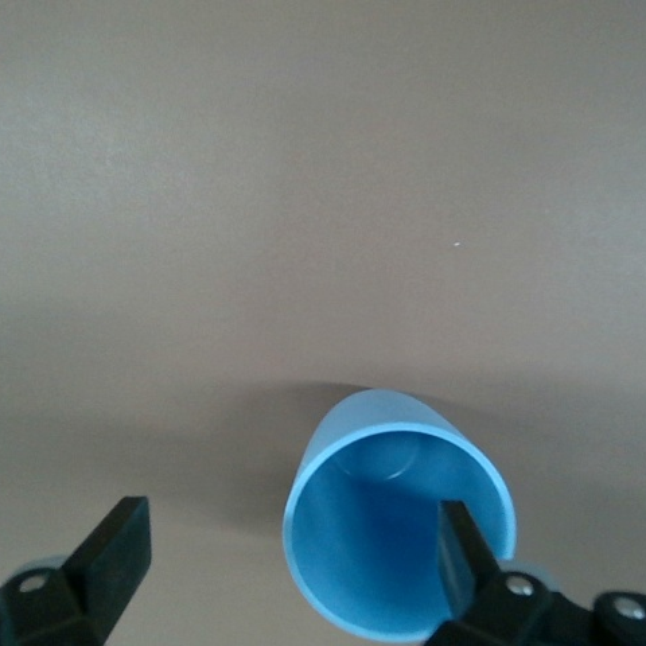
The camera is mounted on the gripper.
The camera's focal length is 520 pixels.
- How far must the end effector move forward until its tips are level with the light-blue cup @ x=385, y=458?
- Approximately 11.3 centimetres.
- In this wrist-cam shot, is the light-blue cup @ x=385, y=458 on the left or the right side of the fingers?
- The answer is right.
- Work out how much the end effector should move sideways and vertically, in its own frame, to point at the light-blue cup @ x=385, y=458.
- It's 4.0 centimetres to the right and 2.5 centimetres down.
